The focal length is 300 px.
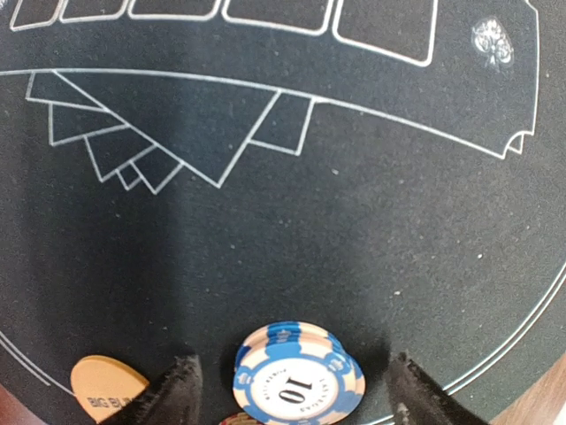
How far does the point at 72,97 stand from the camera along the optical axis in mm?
80

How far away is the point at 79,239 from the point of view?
8.9 cm

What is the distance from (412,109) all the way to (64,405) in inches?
8.16

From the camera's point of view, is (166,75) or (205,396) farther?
(205,396)

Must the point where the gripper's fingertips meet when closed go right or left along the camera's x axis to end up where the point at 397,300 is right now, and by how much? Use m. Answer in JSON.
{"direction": "right", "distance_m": 0.035}

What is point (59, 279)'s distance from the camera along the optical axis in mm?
92

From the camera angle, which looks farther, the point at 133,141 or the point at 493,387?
the point at 493,387

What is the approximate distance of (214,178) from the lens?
0.086 m

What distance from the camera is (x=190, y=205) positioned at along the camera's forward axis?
8.8 centimetres

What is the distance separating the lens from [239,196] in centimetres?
8.7

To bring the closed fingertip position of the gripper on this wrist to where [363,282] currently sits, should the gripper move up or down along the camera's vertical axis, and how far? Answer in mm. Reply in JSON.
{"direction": "up", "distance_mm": 32}

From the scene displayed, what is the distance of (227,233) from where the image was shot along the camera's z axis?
8.9cm

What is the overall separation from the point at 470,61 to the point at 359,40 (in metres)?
0.041

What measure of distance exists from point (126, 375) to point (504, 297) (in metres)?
0.154

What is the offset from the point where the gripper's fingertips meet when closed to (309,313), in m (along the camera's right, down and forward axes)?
(0.005, -0.022, 0.001)

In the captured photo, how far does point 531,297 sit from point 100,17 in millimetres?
203

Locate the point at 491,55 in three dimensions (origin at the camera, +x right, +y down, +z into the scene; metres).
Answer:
(0.072, -0.059, 0.079)

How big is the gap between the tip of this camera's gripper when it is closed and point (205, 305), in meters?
0.038

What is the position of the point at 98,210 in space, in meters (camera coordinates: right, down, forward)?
(-0.066, -0.004, 0.087)

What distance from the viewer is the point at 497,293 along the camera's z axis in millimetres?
95

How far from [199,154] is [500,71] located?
0.358 ft

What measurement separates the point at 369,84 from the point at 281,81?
0.087ft

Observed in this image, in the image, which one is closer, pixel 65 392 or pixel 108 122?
pixel 108 122

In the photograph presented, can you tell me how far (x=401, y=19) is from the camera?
0.254 feet

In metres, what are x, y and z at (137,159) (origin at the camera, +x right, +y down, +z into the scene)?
(-0.049, -0.019, 0.085)
